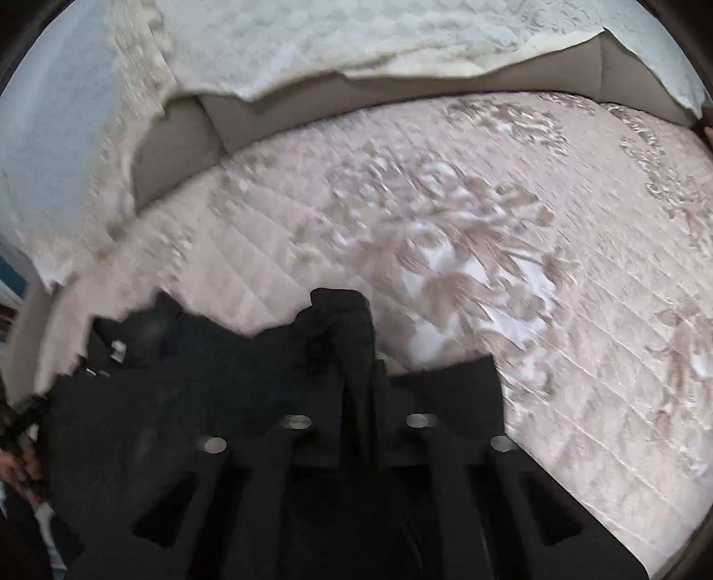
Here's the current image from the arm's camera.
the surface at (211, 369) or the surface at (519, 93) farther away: the surface at (519, 93)
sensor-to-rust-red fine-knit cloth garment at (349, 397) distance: not in the image
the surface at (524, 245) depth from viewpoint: 0.15 m
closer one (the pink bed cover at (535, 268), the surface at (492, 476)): the surface at (492, 476)
